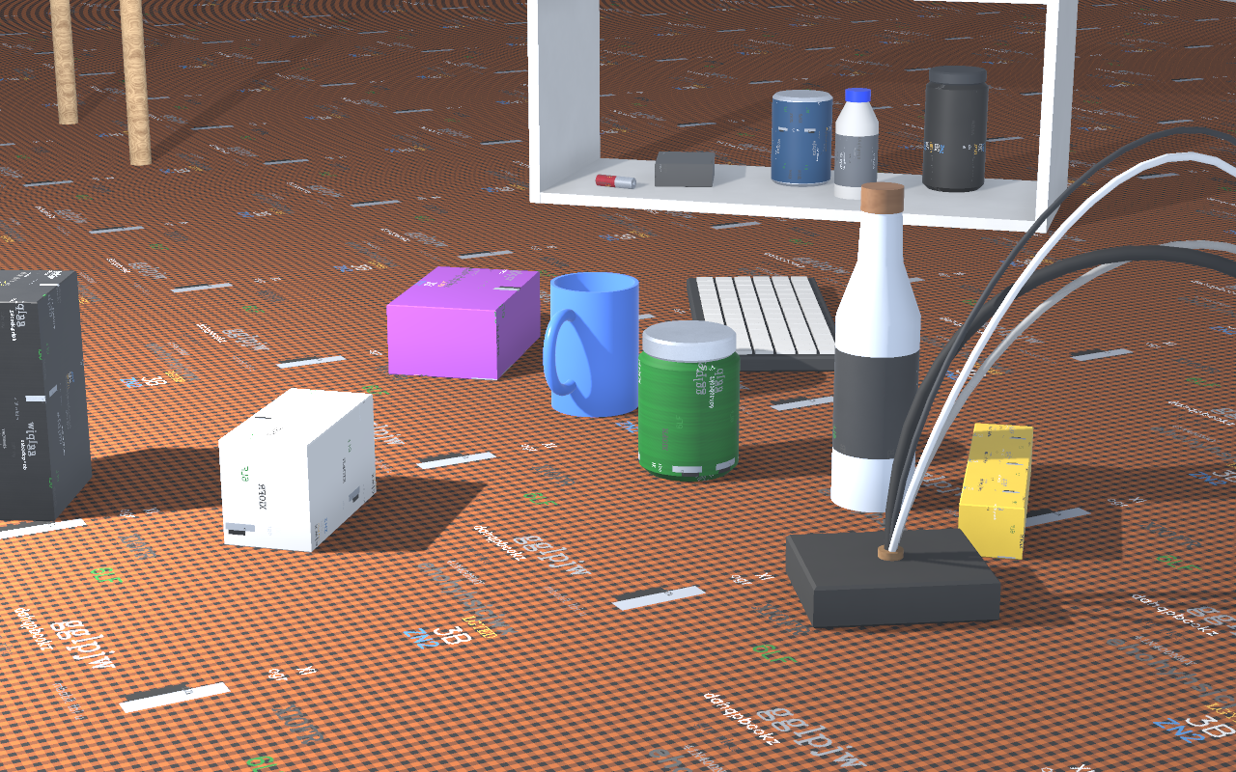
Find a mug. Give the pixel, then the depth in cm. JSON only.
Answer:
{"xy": [593, 344], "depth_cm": 172.8}

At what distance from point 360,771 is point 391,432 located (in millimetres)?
598

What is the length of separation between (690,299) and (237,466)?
2.384ft

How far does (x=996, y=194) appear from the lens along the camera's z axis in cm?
257.3

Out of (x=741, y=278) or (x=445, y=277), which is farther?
(x=741, y=278)

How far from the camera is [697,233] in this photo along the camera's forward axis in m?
2.426

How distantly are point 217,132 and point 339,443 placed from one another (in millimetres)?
1698

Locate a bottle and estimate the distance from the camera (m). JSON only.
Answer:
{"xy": [874, 357], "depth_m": 1.491}

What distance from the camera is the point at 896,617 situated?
132.1cm

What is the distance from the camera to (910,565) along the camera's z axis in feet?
4.417

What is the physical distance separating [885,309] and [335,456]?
39.6cm

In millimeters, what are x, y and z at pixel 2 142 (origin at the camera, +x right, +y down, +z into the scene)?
(-870, -345, 3011)

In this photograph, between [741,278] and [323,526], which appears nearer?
[323,526]

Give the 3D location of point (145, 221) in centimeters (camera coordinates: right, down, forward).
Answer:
(-55.3, -19.2, 249.1)

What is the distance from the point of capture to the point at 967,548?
1374 mm

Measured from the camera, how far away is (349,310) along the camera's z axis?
6.847 ft

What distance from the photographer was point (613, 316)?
1.725 m

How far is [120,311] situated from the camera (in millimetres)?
2084

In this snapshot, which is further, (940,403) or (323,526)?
(940,403)
